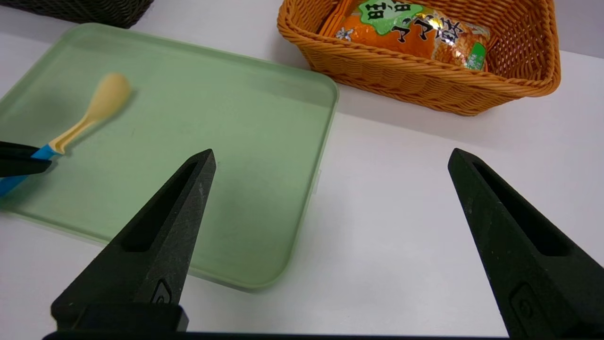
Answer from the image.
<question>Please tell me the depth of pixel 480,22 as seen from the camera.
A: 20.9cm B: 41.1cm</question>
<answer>B</answer>
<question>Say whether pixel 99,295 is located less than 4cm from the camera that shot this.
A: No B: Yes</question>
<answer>A</answer>
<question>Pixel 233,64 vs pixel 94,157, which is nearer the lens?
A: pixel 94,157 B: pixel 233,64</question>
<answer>A</answer>
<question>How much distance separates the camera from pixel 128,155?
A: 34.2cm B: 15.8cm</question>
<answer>A</answer>
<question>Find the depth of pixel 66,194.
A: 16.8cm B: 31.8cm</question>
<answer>B</answer>
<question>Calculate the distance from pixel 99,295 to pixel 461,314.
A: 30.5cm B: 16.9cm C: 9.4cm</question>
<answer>A</answer>
